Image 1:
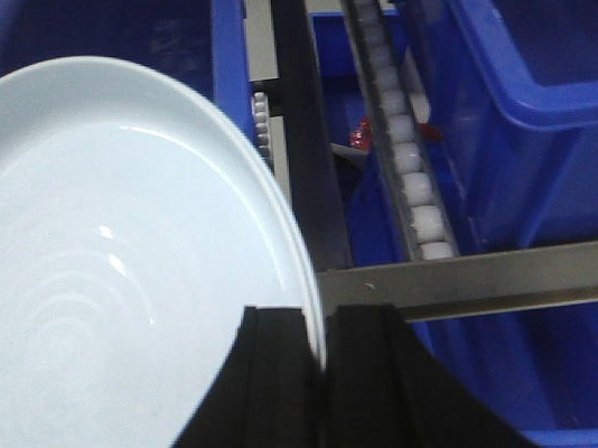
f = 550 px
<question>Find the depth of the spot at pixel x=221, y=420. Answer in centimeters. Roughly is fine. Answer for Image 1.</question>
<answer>It's roughly 8 cm from the lens.</answer>
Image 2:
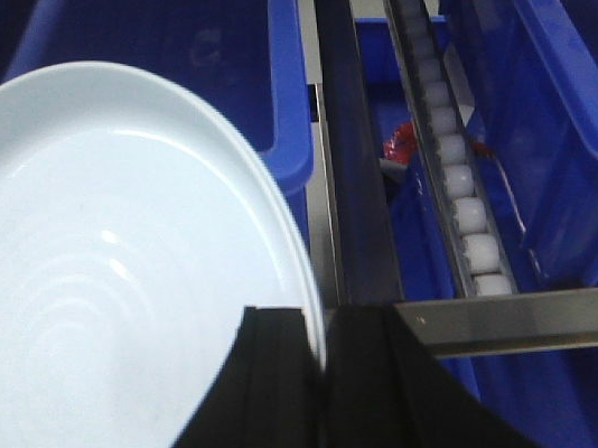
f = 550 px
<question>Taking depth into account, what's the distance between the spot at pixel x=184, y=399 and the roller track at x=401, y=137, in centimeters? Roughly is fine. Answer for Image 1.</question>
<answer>The distance is about 40 cm.</answer>
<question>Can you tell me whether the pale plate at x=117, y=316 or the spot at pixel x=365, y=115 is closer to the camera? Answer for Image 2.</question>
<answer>The pale plate at x=117, y=316 sits closer.</answer>
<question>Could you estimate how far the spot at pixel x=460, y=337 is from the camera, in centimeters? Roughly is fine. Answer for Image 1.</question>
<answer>94 cm.</answer>
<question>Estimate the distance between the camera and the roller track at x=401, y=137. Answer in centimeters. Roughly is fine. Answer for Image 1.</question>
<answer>Approximately 51 cm.</answer>
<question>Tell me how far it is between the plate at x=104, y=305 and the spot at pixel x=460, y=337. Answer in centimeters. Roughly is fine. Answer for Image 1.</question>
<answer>approx 86 cm</answer>
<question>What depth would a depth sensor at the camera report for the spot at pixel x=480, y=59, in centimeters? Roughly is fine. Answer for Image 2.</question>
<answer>47 cm, roughly.</answer>
